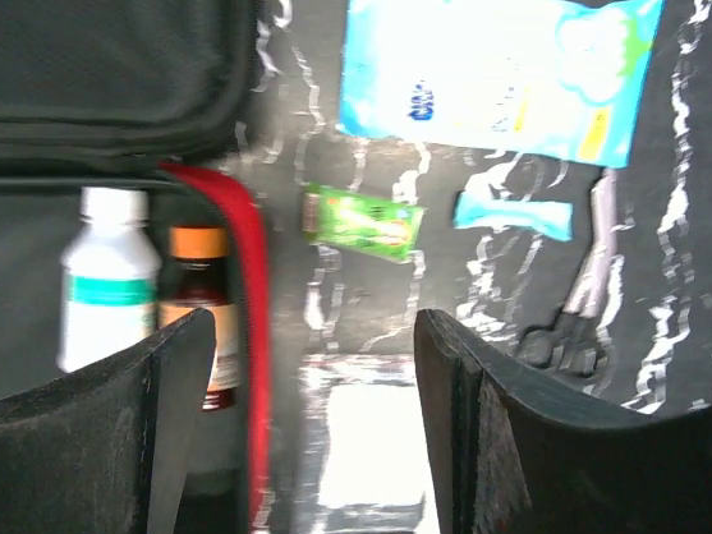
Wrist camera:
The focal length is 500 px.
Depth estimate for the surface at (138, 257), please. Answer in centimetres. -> roughly 25.9 cm
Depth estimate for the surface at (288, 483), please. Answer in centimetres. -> roughly 34.3 cm
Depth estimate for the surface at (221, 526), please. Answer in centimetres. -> roughly 30.0 cm
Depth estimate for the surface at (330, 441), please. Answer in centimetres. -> roughly 33.6 cm
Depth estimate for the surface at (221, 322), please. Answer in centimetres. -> roughly 26.4 cm
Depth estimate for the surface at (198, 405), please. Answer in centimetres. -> roughly 13.0 cm
